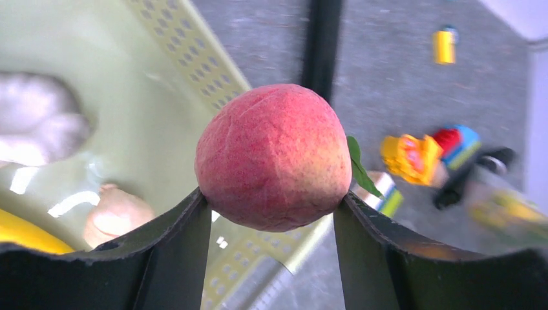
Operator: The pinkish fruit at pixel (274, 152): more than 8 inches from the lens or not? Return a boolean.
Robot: false
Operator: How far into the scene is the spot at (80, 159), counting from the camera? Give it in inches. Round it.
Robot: 8
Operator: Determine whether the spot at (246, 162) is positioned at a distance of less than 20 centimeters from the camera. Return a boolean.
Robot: true
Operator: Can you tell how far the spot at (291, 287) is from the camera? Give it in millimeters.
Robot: 322
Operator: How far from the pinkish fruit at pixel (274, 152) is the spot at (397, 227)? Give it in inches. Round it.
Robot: 2
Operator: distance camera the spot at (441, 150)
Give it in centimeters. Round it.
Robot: 42
